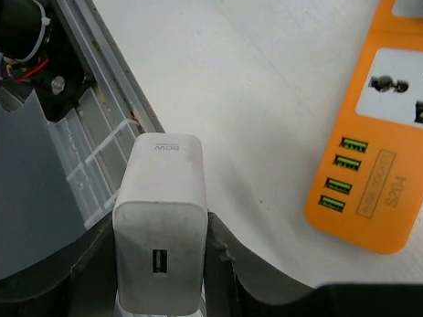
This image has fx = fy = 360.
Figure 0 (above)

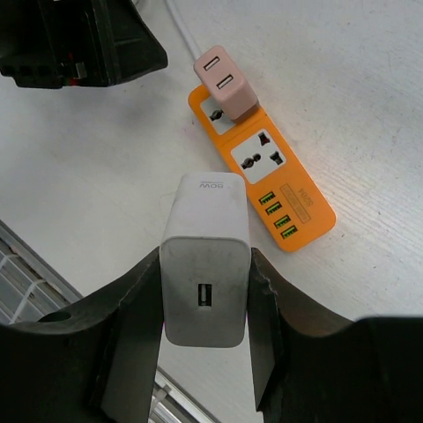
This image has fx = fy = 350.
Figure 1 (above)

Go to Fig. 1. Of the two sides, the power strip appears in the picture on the right.
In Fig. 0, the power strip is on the right.
